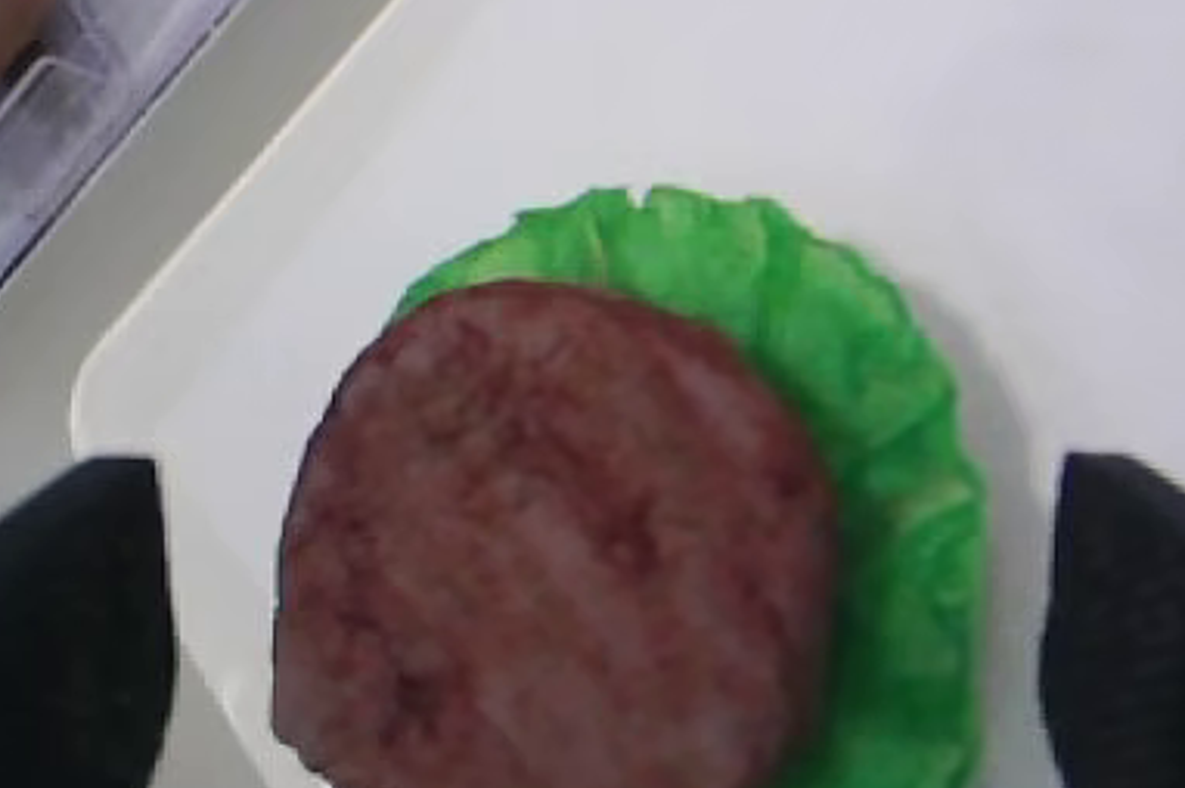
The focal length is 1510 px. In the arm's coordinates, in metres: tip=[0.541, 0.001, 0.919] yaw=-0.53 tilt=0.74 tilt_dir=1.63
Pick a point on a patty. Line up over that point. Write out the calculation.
Patty: pixel (556, 566)
Where the gripper would land: (942, 563)
Error right in the image ≈ -0.048 m
Error up in the image ≈ 0.000 m
Image right, in the arm's axes = (cos(yaw), sin(yaw)) = (cos(-0.53), sin(-0.53)) = (0.863, -0.506)
Image up, in the arm's axes = (-sin(yaw), cos(yaw)) = (0.506, 0.863)
Move = error right × image right + error up × image up = -0.048 × (0.863, -0.506) + 0.000 × (0.506, 0.863) = (-0.041, 0.024) m
Target = tip + move = (0.541, 0.001) + (-0.041, 0.024) = (0.500, 0.025) m
Length of the move = √((-0.041)² + 0.024²) = 0.048 m
Lined up to begin with (within 0.02 m)? 0.048 ≥ 0.02, so no
